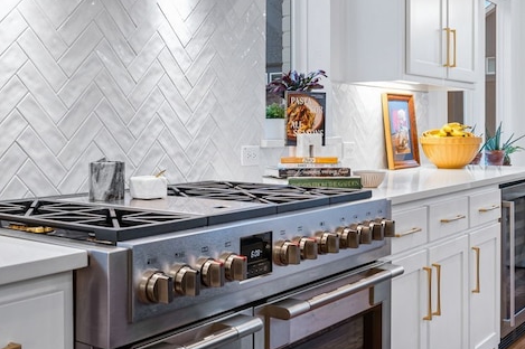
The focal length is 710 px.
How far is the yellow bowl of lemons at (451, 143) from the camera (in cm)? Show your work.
Edges: (419, 141), (482, 141)
Actual span ~ 34.4 cm
Apparent span = 482 - 419 = 63 px
Distance = focal length * actual span / apparent span = 710 * 34.4 / 63 = 387.7 cm
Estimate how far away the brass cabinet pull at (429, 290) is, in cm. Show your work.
Edges: (428, 266), (428, 321)
Actual span ~ 21.1 cm
Apparent span = 321 - 266 = 55 px
Distance = focal length * actual span / apparent span = 710 * 21.1 / 55 = 272.4 cm
